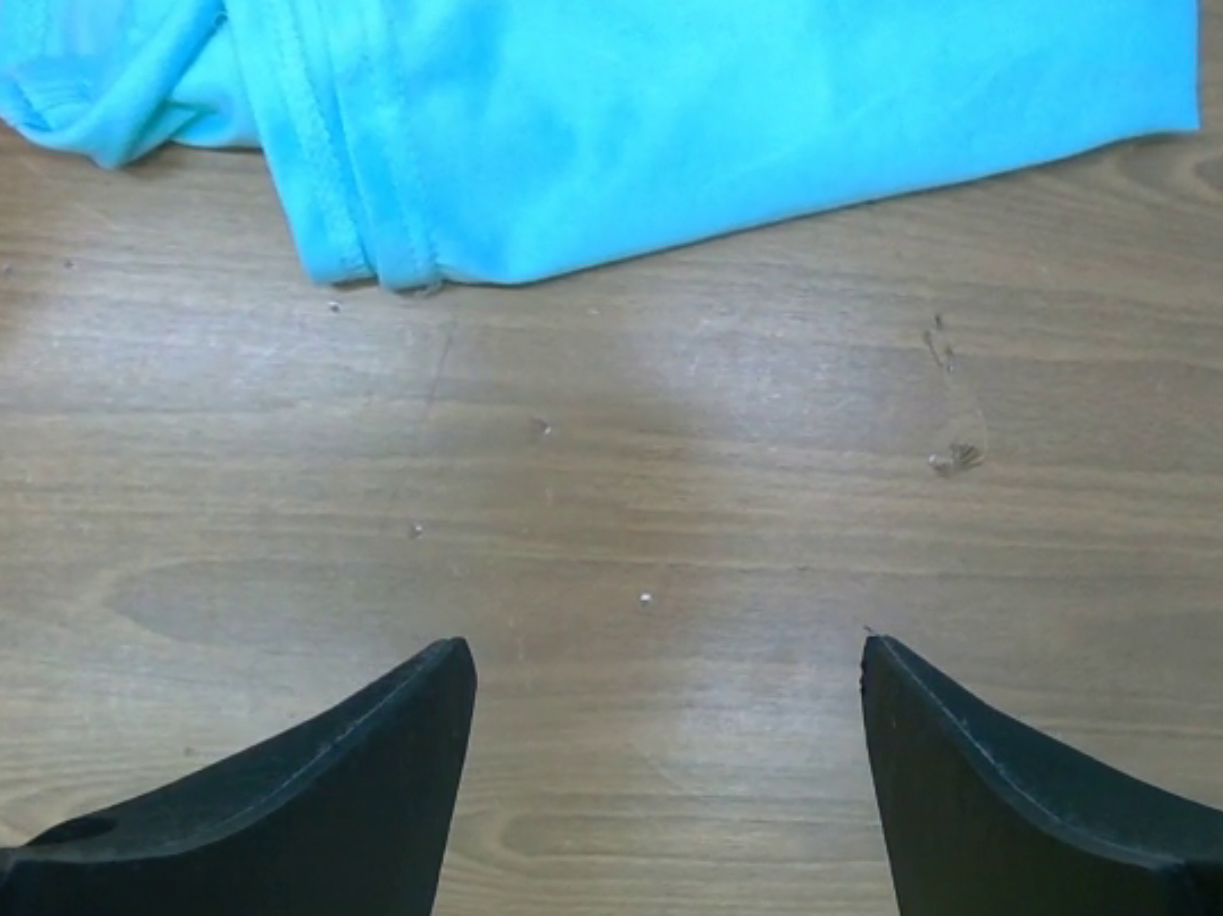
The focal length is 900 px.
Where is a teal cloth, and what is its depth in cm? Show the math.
Pixel: (489, 137)
Endpoints: (28, 138), (1124, 138)
Apparent size = 1124 - 28 = 1096 px
Real size ≈ 29.2 cm
Distance from the camera = focal length × real size / apparent size = 900 × 29.2 / 1096 = 24.0 cm
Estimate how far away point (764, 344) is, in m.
0.26
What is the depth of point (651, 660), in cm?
27.3
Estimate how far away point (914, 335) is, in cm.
26.4
